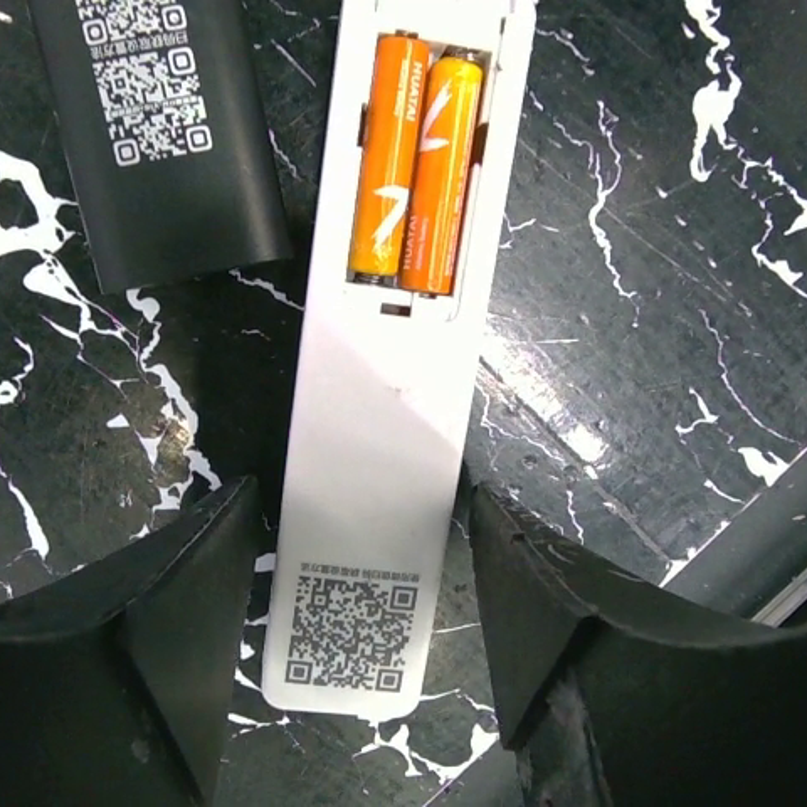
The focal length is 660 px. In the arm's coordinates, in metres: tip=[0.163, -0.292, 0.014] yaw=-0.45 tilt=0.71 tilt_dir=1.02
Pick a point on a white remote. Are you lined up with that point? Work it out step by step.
White remote: pixel (377, 506)
Going straight down, the gripper lands at: (362, 494)
Offset right in the picture ≈ 0.002 m
Offset up in the picture ≈ 0.002 m
Picture right, in the arm's axes = (cos(yaw), sin(yaw)) = (cos(-0.45), sin(-0.45)) = (0.900, -0.435)
Picture up, in the arm's axes = (-sin(yaw), cos(yaw)) = (0.435, 0.900)
Move = offset right · picture right + offset up · picture up = 0.002 · (0.900, -0.435) + 0.002 · (0.435, 0.900) = (0.003, 0.001) m
Goal = tip + move = (0.163, -0.292) + (0.003, 0.001) = (0.166, -0.291) m
Length of the move = √(0.003² + 0.001²) = 0.003 m
Lined up (within 0.02 m)? 0.003 < 0.02, so yes
